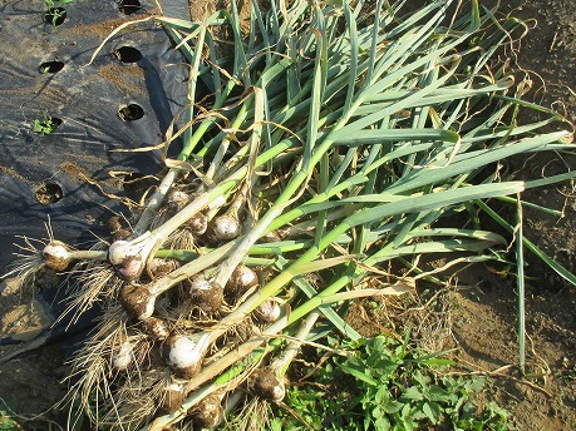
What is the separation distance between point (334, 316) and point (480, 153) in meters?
0.64

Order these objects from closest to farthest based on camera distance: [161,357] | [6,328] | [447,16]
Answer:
1. [161,357]
2. [6,328]
3. [447,16]

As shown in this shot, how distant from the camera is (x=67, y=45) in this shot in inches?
82.7

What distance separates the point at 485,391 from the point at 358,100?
94 centimetres

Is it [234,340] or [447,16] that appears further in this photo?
[447,16]

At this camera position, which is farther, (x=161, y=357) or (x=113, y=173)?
(x=113, y=173)

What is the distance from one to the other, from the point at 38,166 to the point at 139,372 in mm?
813

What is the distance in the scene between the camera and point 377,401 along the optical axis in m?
1.73

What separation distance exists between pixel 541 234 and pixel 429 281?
1.25 feet

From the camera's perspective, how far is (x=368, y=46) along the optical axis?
2007mm

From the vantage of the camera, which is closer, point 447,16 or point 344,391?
point 344,391

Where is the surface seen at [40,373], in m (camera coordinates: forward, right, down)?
(1.90, -0.78, 0.50)

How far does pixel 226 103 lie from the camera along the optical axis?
2161 millimetres

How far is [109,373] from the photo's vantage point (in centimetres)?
157

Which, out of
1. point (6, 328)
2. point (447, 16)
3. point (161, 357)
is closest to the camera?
point (161, 357)

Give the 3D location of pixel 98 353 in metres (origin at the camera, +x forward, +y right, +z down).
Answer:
(1.57, -0.49, 0.36)

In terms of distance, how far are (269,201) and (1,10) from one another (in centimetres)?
121

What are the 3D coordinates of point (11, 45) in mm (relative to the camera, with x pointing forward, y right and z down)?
(2076, -948, -584)

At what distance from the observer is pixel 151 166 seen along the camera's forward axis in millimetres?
2018

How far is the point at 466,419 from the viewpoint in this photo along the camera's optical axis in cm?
178

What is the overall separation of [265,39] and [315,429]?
123 cm

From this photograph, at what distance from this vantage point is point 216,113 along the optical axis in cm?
175

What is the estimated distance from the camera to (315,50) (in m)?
2.08
